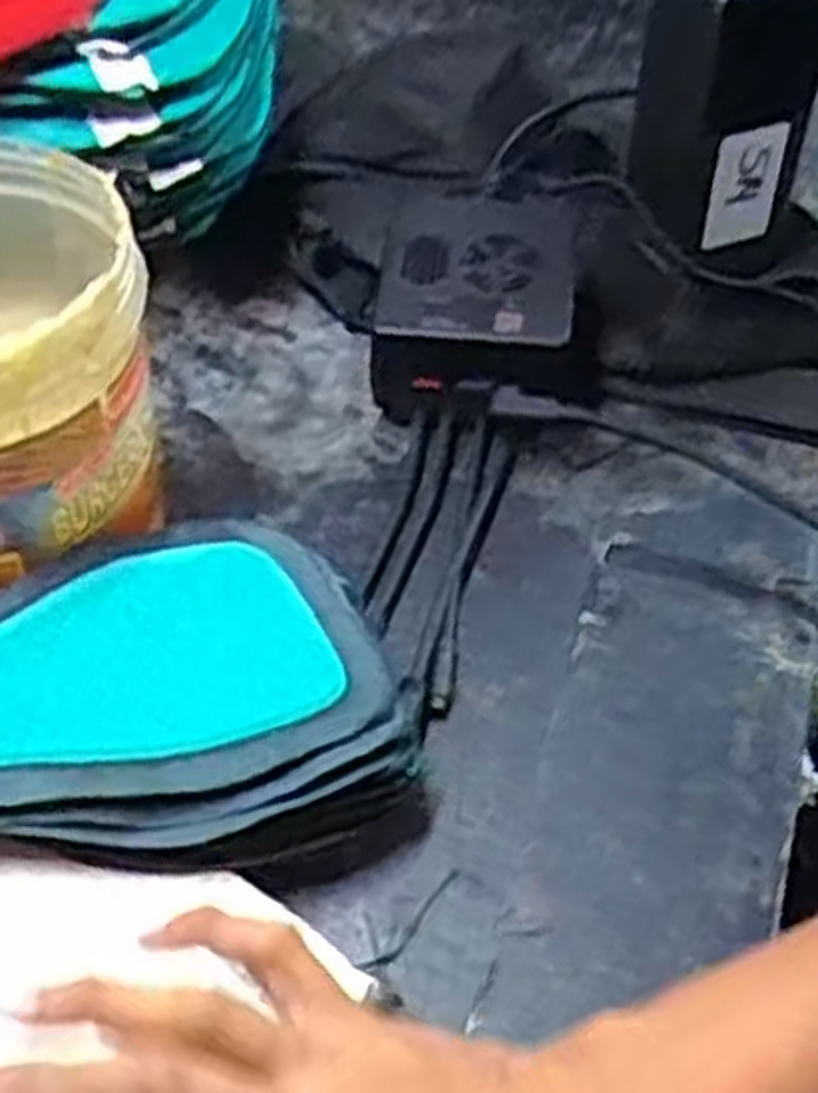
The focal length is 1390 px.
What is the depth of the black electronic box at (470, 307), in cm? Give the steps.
Edge pixels: (370, 323), (597, 323)
True size ~ 8.8 cm
Size in the image = 597 - 370 = 227 px
Distance = focal length * true size / size in the image = 1390 * 8.8 / 227 = 53.9 cm
